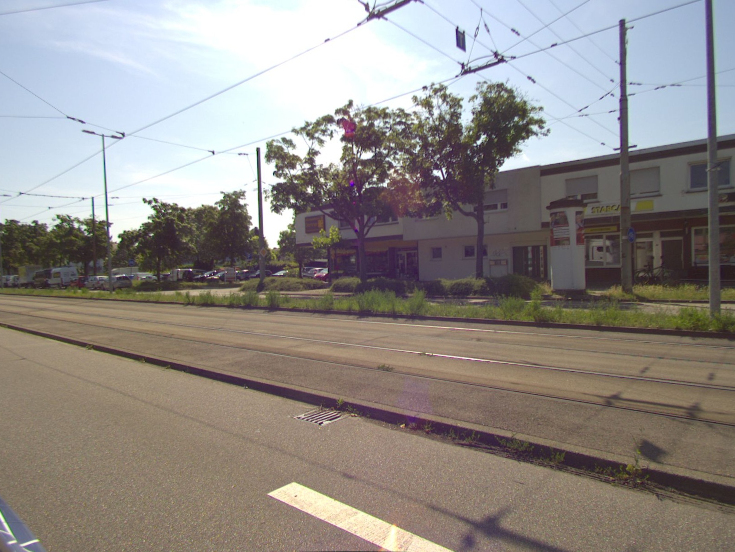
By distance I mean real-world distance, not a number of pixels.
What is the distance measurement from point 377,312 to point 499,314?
3.56 metres

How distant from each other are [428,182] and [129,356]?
15.9m

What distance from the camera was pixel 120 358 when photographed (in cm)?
881

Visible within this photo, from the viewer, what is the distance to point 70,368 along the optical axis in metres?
7.83

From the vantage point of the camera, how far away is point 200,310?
18.6 m

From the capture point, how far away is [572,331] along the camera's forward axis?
9.73m

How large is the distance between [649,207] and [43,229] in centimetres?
8133

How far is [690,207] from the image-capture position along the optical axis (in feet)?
75.6

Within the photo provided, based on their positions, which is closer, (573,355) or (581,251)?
(573,355)

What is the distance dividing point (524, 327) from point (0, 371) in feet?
33.2

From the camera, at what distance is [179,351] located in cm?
895

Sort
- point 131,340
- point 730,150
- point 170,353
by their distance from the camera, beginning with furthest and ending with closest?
point 730,150 → point 131,340 → point 170,353

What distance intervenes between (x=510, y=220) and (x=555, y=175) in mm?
3516

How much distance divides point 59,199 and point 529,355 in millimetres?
25133

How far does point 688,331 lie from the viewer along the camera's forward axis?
8.77 metres

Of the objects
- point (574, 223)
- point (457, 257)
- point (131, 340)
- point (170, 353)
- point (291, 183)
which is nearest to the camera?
point (170, 353)

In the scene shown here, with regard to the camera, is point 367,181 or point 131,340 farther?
point 367,181

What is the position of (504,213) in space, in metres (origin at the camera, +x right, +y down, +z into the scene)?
(8.57, -3.84, 28.96)

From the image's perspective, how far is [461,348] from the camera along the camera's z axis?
8182 mm

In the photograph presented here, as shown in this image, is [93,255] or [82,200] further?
[93,255]

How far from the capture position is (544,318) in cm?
1059

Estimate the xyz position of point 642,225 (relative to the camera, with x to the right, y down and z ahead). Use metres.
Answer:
(15.40, -2.76, 26.06)

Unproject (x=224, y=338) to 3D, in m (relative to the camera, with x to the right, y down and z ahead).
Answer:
(-3.29, 1.41, 10.46)
